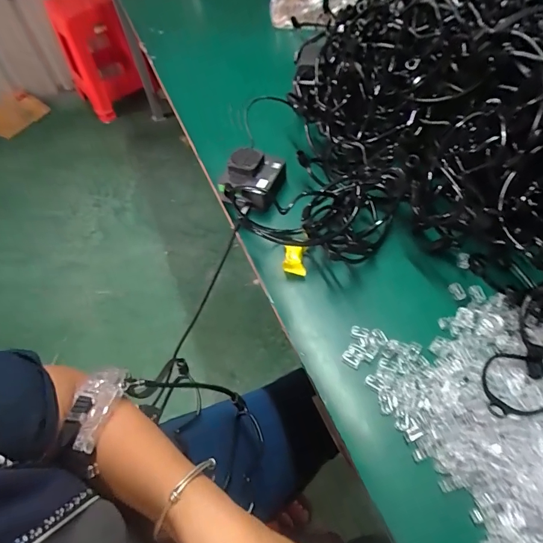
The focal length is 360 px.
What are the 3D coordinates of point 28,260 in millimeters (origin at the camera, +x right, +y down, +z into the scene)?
(-1076, -49, 1589)

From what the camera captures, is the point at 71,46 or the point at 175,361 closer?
the point at 175,361

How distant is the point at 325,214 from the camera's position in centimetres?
45.6

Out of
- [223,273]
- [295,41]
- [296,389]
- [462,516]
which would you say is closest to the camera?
[462,516]

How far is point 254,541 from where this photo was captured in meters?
0.236

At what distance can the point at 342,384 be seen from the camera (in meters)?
0.344

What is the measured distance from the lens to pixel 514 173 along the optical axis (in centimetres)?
37.8

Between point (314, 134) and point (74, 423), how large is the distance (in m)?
0.489

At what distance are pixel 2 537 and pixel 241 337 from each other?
3.317ft

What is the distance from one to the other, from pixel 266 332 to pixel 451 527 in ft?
3.035

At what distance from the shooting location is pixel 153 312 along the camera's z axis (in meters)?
1.282

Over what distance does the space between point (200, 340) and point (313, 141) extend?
2.711 ft

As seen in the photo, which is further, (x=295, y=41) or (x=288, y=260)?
(x=295, y=41)

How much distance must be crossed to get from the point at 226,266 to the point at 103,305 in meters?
0.477

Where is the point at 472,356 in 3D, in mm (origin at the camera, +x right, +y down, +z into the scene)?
(191, 80, 341)

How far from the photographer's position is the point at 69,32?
6.205 feet

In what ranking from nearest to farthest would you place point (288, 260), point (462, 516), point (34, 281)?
1. point (462, 516)
2. point (288, 260)
3. point (34, 281)

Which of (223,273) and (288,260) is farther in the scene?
(223,273)

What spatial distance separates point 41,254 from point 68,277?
0.717ft

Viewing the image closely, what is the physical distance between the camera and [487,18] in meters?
0.470

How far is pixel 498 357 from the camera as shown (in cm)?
33.6

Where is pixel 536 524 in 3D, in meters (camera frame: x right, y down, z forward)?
(0.193, 0.184, 0.261)

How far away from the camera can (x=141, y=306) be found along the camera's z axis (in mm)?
1291
